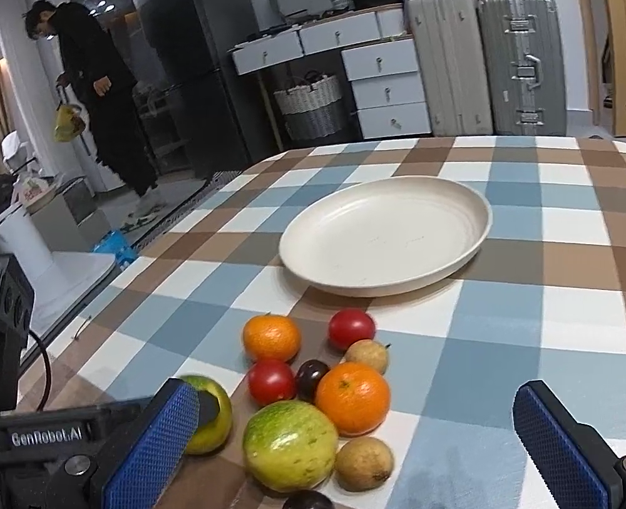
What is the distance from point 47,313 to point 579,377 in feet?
3.07

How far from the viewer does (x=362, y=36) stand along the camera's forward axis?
63.02 inches

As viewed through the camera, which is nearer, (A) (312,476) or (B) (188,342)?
(A) (312,476)

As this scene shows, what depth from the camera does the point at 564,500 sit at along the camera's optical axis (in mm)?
62

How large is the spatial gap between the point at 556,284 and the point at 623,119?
1.97m

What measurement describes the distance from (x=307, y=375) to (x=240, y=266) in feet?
0.68

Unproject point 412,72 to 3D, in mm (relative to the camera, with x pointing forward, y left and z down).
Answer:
(1598, -440, -852)

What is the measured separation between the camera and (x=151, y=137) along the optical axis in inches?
103.77

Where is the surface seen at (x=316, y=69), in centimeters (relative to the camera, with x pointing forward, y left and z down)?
(219.0, 0.3, -114.8)

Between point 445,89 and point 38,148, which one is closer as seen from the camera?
point 445,89

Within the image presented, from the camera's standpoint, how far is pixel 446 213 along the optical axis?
37.1cm

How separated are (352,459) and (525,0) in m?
1.73

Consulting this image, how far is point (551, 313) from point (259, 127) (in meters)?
2.28

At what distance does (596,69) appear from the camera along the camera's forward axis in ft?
4.93

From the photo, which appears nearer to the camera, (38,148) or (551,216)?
(551,216)

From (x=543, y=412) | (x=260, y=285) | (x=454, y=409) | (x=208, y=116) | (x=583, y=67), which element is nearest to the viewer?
(x=543, y=412)

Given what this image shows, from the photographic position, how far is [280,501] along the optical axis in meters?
0.18

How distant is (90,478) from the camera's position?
62 millimetres

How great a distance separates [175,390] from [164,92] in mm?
2583

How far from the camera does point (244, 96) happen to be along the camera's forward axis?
215.4 cm

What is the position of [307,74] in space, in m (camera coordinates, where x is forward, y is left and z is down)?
(2.194, 0.055, -1.113)

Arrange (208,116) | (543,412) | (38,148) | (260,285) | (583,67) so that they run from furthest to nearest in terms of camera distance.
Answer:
(38,148), (208,116), (583,67), (260,285), (543,412)

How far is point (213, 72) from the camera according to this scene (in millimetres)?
1995
